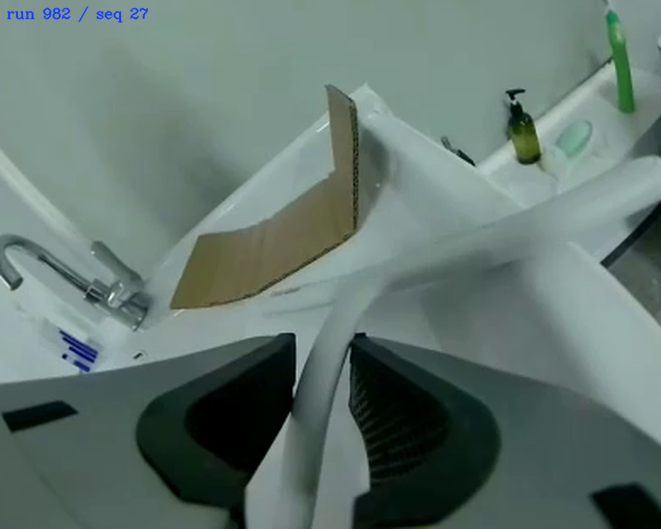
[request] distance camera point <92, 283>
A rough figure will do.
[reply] 13 in.
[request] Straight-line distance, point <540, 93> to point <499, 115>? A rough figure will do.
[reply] 6 in.
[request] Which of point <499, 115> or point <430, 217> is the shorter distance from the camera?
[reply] Point <430, 217>.
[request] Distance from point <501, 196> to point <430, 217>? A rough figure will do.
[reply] 2 in.
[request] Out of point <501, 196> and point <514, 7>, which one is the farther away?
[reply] Point <514, 7>.
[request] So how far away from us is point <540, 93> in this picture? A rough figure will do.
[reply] 17 in.
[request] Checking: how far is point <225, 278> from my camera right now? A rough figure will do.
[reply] 11 in.
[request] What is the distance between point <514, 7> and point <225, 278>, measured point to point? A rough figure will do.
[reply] 30 in.
